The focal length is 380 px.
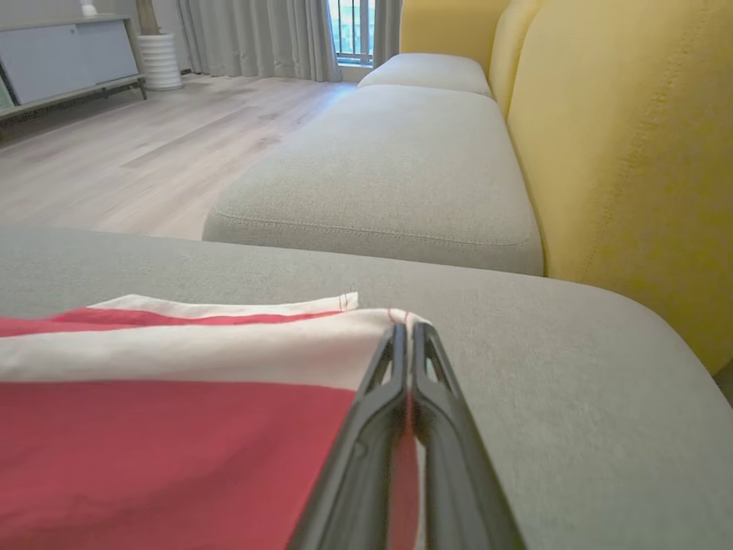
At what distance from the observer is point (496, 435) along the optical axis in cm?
24.2

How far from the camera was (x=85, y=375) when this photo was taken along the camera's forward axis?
0.24 m

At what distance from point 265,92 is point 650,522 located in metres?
3.44

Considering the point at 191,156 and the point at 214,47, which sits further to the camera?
the point at 214,47

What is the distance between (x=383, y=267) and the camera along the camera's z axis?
0.43 meters

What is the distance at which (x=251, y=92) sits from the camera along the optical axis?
309.2 cm

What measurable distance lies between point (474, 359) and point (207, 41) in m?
4.21

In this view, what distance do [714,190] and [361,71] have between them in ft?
11.85

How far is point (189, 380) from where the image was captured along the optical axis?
0.24 meters

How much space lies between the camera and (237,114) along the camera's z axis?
2.53 m

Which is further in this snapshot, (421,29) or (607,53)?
(421,29)

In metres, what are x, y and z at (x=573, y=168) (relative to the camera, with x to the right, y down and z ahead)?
(0.307, -0.159, 0.542)

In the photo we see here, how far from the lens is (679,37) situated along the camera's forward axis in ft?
1.19

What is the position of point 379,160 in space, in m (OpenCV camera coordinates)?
(0.025, -0.215, 0.728)

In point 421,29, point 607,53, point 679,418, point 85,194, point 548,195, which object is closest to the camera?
point 679,418

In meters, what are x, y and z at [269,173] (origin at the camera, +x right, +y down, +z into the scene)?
(-0.169, -0.176, 0.696)

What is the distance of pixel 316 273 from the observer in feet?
1.33

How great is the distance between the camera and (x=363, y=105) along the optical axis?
1116 millimetres

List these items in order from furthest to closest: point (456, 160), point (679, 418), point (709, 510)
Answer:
point (456, 160) → point (679, 418) → point (709, 510)

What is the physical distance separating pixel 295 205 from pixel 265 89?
301.3 centimetres

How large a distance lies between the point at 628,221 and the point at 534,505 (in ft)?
1.27

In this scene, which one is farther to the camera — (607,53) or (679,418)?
(607,53)

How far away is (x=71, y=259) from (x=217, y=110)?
2.51 metres
